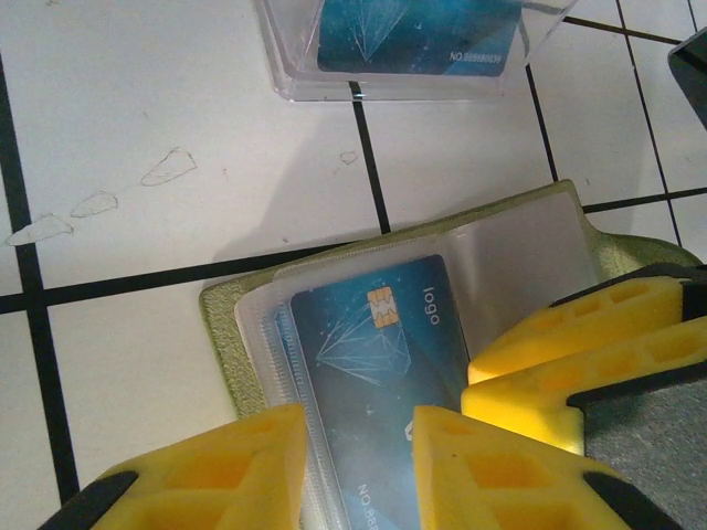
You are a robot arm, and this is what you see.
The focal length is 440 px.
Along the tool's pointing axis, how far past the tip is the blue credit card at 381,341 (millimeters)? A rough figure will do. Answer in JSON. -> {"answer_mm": 36}
